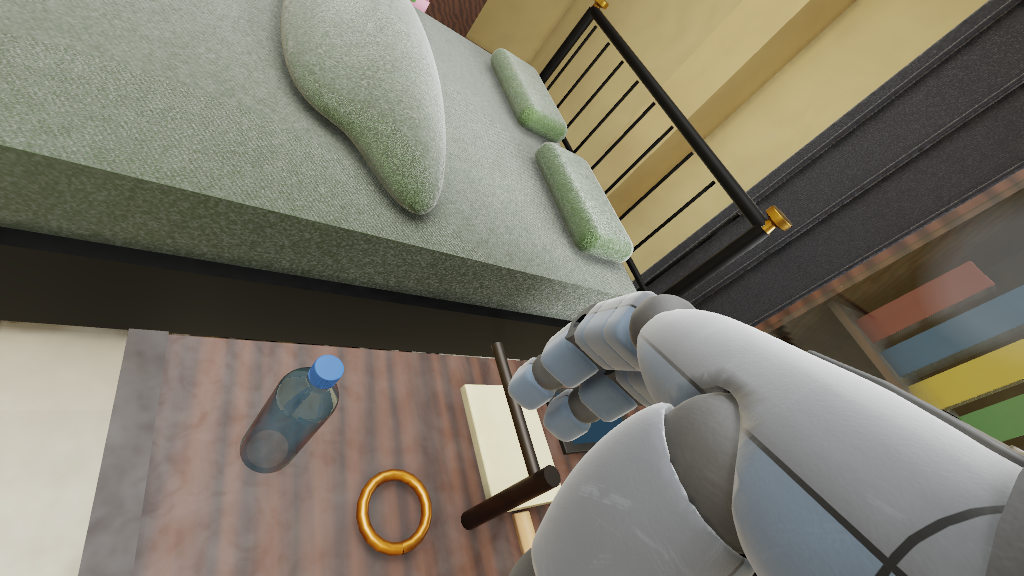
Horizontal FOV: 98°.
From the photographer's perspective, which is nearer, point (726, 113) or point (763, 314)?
point (763, 314)

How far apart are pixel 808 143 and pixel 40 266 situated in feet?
9.874

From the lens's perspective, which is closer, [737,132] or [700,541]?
[700,541]

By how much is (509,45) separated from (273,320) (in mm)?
4107

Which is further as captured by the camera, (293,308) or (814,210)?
(814,210)

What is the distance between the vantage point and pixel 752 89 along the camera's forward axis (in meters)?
2.782

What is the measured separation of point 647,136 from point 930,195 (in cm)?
154.4

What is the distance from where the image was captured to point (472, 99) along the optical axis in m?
2.192

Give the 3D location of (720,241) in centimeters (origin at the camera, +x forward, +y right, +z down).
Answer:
(264.7, 122.6, -27.3)

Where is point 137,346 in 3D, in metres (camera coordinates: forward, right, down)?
(0.555, -0.462, 0.072)

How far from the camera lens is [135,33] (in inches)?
44.17

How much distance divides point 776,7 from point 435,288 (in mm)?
2546

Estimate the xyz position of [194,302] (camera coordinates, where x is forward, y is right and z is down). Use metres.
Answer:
(1.164, -0.821, 0.038)

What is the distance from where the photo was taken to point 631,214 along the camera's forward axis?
3.391 metres

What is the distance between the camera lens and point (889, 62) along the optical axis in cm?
230.4

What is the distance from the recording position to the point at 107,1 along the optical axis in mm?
1128

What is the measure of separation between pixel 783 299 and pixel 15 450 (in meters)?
2.858

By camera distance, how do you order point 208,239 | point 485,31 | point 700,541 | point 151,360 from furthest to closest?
point 485,31, point 208,239, point 151,360, point 700,541

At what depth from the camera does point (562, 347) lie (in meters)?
0.156

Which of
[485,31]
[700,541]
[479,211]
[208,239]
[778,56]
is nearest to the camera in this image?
[700,541]

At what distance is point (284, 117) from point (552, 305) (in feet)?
3.661

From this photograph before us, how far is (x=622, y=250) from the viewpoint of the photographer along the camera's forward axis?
1942mm

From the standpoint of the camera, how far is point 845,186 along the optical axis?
221.0cm
